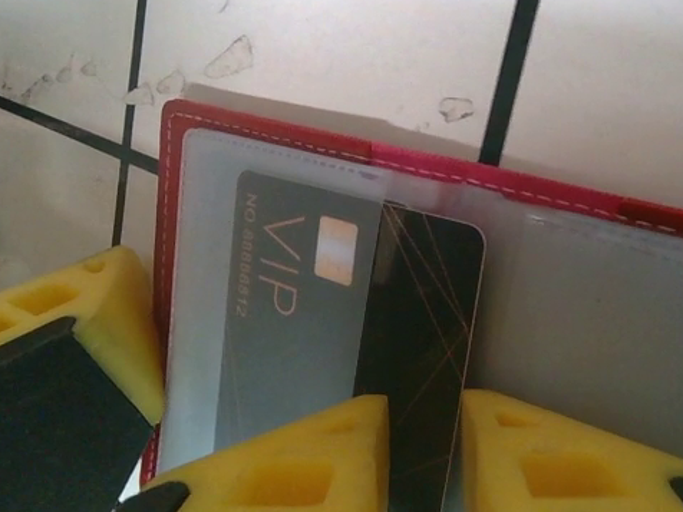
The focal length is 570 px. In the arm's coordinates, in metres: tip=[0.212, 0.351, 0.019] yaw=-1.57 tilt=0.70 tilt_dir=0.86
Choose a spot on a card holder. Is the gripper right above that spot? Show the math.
Card holder: at (642, 294)
Where the gripper would land: (434, 416)
Gap right in the image ~ 0.033 m
Gap up in the image ~ 0.023 m
Image right, in the arm's axes = (cos(yaw), sin(yaw)) = (cos(-1.57), sin(-1.57)) = (0.001, -1.000)
Image up, in the arm's axes = (-sin(yaw), cos(yaw)) = (1.000, 0.001)
Move = gap right * image right + gap up * image up = 0.033 * (0.001, -1.000) + 0.023 * (1.000, 0.001) = (0.023, -0.033) m
Target = tip + move = (0.212, 0.351) + (0.023, -0.033) = (0.235, 0.318) m
Distance to move = sqrt(0.023**2 + (-0.033)**2) = 0.040 m
Lined up (within 0.02 m)? 0.040 >= 0.02, so no
